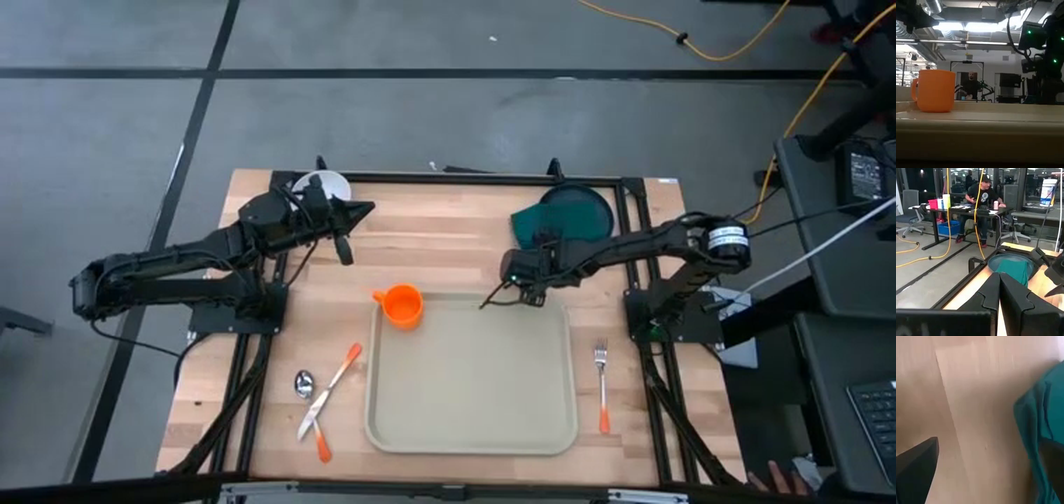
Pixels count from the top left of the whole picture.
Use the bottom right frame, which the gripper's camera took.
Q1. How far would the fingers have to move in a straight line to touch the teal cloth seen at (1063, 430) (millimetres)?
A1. ~102 millimetres

